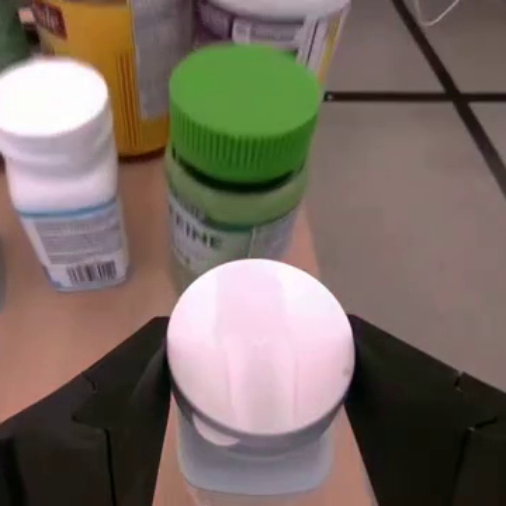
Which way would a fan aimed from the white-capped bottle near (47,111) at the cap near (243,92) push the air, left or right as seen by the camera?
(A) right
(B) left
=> (A)
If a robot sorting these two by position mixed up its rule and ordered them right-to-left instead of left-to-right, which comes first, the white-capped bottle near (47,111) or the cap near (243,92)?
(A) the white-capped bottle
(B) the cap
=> (B)
